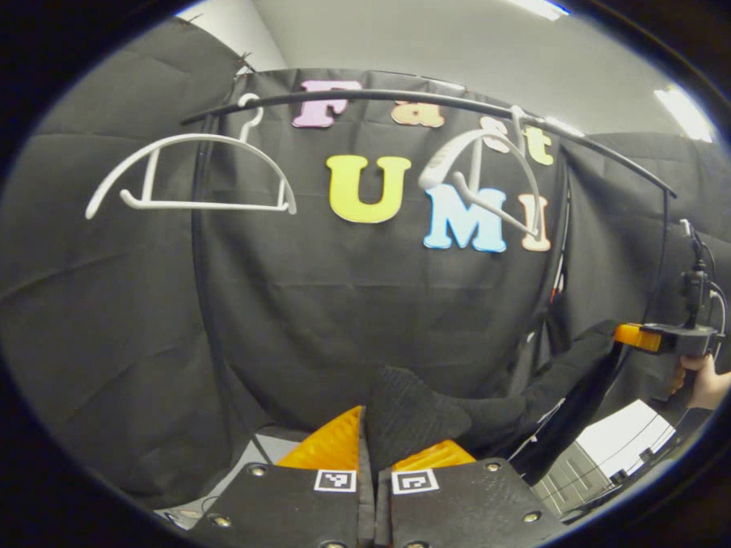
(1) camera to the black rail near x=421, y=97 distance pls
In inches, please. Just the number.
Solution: 9.7
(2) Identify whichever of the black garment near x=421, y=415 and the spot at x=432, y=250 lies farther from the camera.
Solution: spot at x=432, y=250
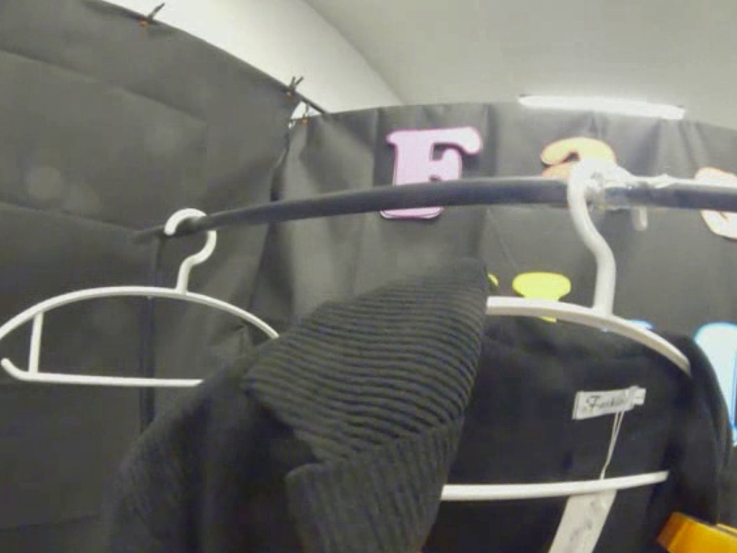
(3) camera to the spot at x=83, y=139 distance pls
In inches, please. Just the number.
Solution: 29.4
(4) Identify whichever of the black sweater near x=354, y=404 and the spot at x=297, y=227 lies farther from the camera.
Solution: spot at x=297, y=227
